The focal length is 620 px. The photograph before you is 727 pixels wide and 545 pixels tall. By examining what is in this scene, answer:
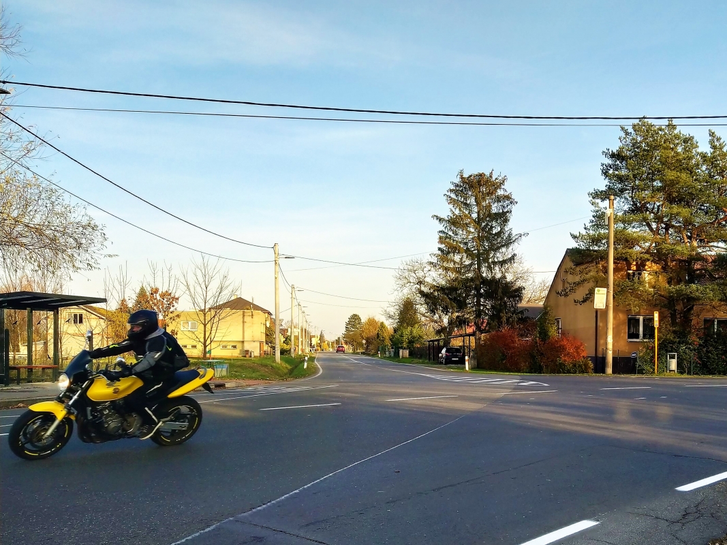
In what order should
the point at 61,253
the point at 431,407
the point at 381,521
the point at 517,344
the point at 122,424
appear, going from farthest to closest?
the point at 517,344, the point at 61,253, the point at 431,407, the point at 122,424, the point at 381,521

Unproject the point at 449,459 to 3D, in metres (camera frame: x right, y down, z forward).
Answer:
(1.13, 2.47, 8.22)

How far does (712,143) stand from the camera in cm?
3609

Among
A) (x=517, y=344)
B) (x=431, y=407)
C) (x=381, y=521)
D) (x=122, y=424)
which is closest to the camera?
(x=381, y=521)

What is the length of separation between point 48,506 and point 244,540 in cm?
213

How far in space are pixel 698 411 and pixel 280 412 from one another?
29.5 ft

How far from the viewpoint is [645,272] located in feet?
121

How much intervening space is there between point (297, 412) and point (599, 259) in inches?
1140

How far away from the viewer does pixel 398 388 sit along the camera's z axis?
66.6 ft

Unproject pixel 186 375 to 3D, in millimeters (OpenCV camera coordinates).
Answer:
(-2528, 1473, 8898)

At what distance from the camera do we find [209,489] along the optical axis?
6500mm

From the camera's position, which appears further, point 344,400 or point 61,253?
point 61,253

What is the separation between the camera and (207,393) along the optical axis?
17.9 m

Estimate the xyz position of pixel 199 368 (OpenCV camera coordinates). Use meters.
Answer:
(-2.51, 1.47, 9.53)

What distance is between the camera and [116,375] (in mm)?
8039

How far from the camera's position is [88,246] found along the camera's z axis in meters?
22.0

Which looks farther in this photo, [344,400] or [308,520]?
[344,400]

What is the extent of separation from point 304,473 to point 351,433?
2963 millimetres

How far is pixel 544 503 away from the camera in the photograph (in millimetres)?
6117

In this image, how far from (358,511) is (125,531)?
6.69 feet

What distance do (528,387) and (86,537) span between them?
17887 millimetres

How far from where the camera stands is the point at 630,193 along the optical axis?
37062 mm

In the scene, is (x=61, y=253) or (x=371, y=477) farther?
(x=61, y=253)
